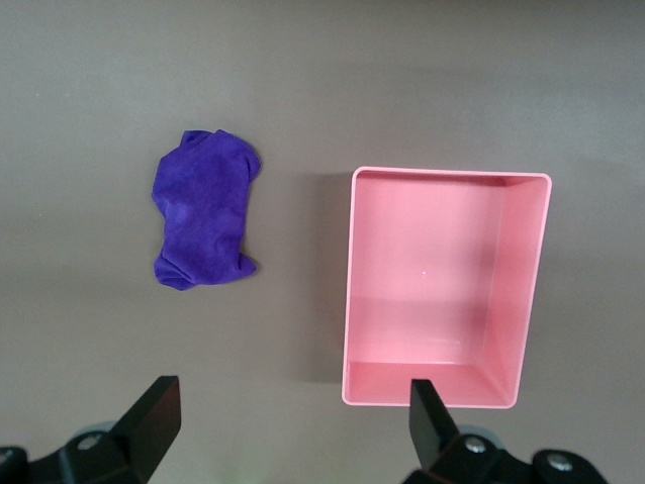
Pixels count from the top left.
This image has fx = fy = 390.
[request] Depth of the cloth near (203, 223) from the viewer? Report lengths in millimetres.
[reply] Roughly 557 mm
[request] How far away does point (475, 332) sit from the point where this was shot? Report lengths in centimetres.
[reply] Roughly 61.3 cm
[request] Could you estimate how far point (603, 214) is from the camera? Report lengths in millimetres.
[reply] Roughly 572 mm
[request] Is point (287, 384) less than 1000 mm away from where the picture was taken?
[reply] Yes
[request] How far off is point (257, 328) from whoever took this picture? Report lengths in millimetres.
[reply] Roughly 617 mm
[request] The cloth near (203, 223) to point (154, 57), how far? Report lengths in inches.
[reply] Roughly 9.3 in
